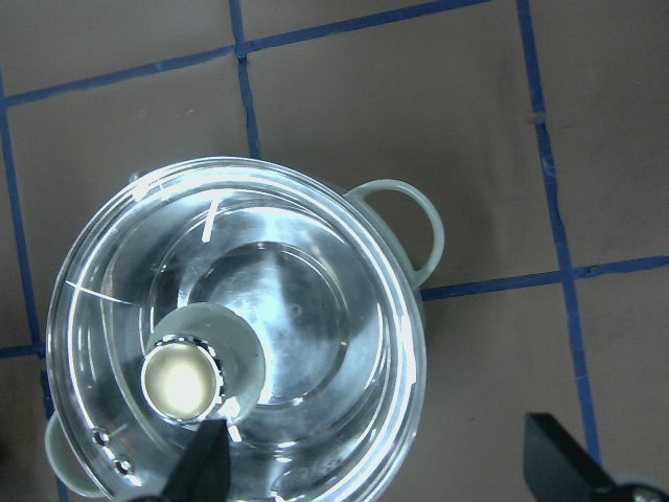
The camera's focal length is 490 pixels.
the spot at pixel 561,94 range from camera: 39.2cm
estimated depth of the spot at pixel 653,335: 38.5cm
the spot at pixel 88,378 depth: 32.3cm
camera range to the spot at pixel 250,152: 43.0cm
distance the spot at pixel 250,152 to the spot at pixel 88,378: 22.1cm
